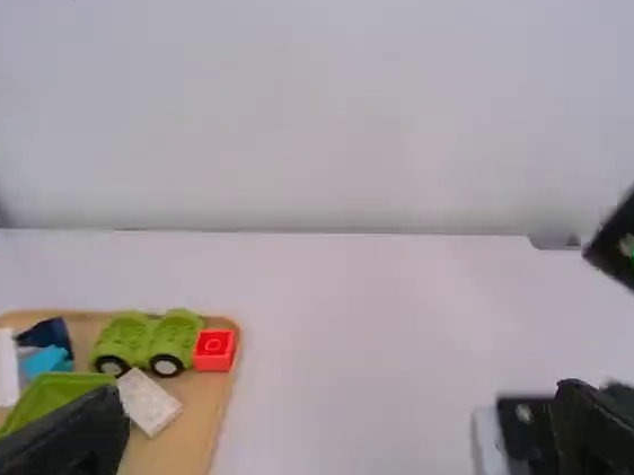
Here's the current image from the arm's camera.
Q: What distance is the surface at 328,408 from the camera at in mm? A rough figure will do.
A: 369 mm.
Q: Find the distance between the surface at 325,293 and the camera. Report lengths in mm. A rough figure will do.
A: 488 mm.
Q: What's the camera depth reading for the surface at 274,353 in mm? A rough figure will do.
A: 422 mm.
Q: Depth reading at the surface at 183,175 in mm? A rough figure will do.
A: 587 mm.
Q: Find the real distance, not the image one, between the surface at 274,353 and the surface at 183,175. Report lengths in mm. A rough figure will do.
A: 287 mm.
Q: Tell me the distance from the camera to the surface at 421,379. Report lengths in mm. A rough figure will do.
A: 388 mm.
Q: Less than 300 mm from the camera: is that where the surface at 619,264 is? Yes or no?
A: Yes.
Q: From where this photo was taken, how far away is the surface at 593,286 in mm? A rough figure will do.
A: 476 mm.
